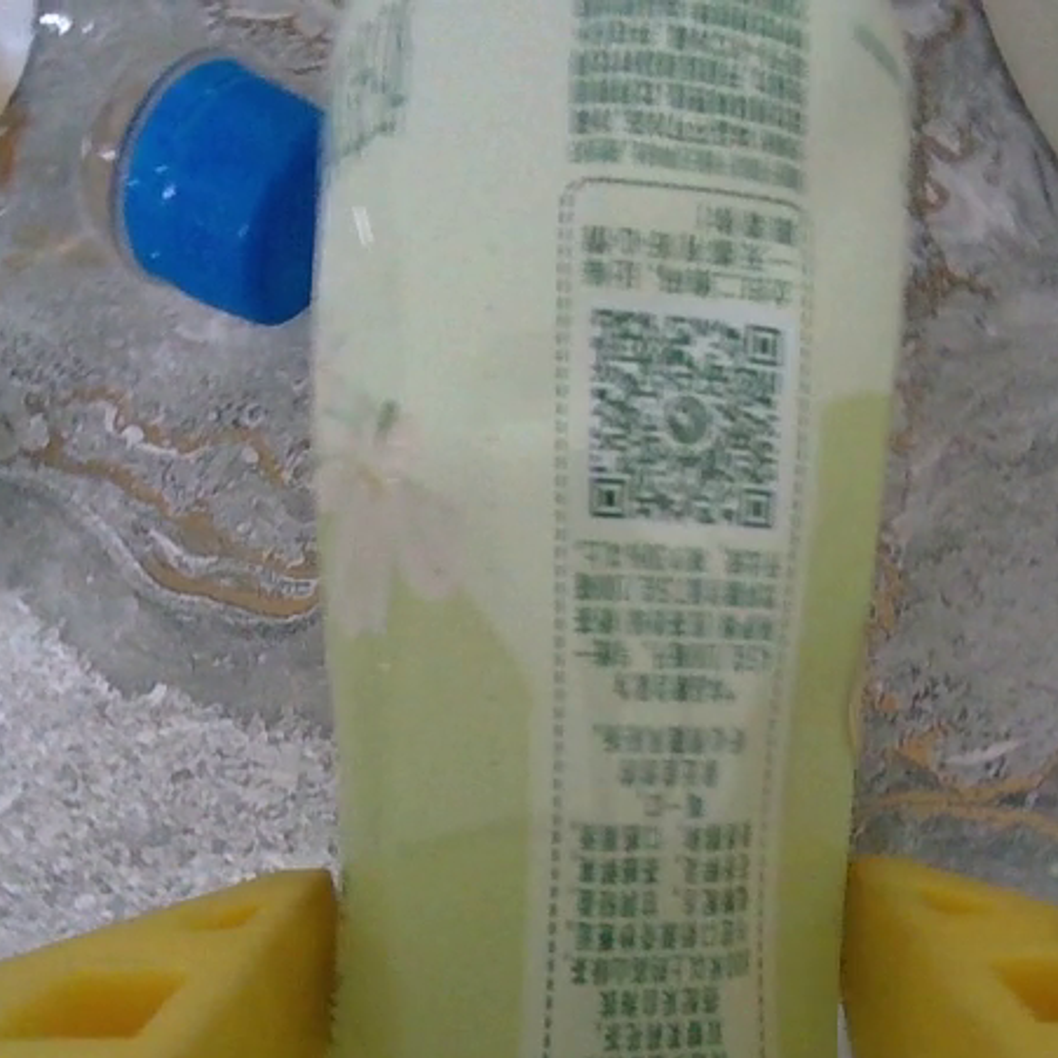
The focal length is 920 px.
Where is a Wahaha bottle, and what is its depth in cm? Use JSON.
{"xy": [613, 228], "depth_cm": 7.6}
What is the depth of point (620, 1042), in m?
0.079
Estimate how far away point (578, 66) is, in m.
0.076
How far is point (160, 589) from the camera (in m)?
0.143
